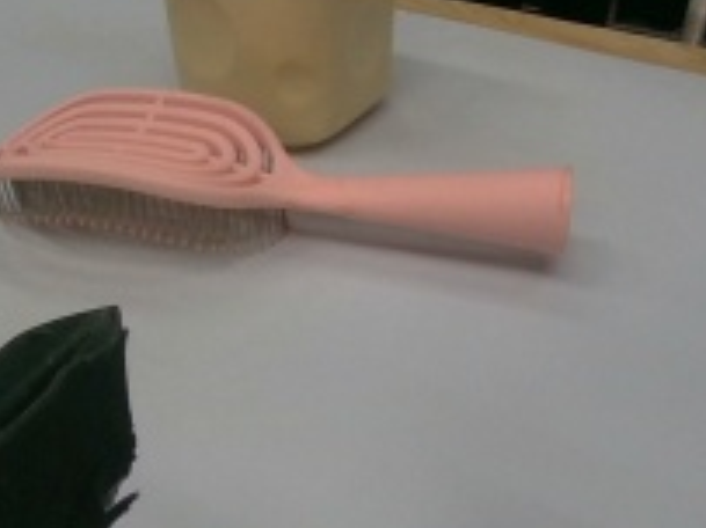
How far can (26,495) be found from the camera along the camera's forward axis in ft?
0.223

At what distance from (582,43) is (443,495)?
1.293 ft

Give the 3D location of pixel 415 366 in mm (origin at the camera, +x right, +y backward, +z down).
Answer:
(20, -236, 32)

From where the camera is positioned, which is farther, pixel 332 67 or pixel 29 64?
pixel 29 64

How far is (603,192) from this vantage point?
316 mm

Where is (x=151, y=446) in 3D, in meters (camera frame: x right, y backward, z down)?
(-0.057, -0.211, 0.052)

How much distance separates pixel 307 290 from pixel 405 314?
0.036 m

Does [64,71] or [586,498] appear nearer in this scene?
[586,498]

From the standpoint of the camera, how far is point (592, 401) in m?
0.222

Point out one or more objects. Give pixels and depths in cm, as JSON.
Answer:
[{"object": "slim handle", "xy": [432, 213], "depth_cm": 26.6}, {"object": "light-looking cup", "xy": [276, 1], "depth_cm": 30.0}]

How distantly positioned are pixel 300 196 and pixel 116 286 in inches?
2.88

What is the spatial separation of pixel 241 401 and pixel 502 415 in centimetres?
7.7

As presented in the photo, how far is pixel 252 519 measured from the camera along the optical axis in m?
0.192

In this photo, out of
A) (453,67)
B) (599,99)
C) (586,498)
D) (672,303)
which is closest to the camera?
(586,498)

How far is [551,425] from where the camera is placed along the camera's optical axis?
0.215 metres

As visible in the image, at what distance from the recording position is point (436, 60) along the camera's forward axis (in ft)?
1.413

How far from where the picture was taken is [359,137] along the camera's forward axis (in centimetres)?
35.8

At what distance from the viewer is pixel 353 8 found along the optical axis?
1.058 ft
